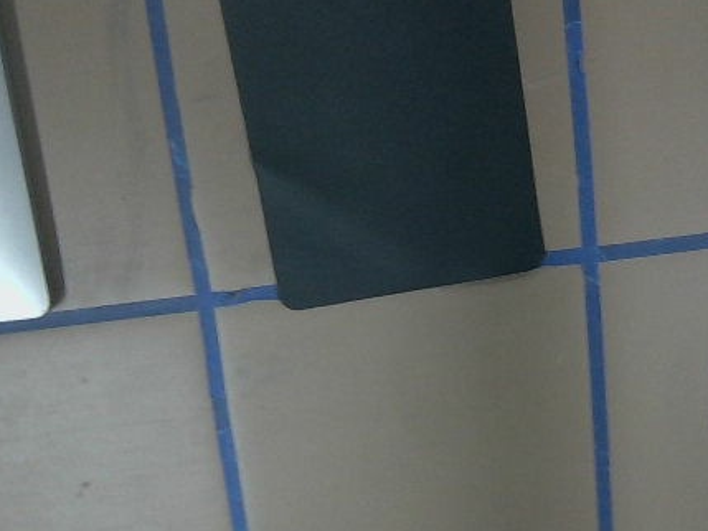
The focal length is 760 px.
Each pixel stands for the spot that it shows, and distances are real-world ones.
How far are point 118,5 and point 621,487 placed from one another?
429mm

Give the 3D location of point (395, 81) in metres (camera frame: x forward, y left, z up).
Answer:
(0.451, -0.024, 0.108)

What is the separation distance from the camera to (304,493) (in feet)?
1.628

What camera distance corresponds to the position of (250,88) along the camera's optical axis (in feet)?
1.500

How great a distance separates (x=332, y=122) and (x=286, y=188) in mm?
48

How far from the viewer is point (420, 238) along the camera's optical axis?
0.465 meters

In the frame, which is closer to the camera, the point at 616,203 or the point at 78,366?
the point at 616,203

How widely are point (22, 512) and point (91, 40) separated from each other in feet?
0.988

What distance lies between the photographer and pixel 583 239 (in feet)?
1.511

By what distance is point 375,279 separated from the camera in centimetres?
47.0

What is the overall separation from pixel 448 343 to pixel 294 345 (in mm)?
96

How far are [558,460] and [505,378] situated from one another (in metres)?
0.067

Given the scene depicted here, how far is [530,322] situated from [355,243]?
0.120 meters

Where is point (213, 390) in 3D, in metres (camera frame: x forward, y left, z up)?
(0.489, 0.088, -0.079)

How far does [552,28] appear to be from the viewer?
443 mm

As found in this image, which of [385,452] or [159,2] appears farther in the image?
[385,452]

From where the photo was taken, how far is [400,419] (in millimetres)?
485

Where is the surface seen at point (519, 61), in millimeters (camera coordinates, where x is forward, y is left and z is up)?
(446, -97, 120)

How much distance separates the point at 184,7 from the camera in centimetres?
45.4

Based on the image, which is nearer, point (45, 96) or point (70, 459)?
point (45, 96)

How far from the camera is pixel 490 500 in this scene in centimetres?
49.0
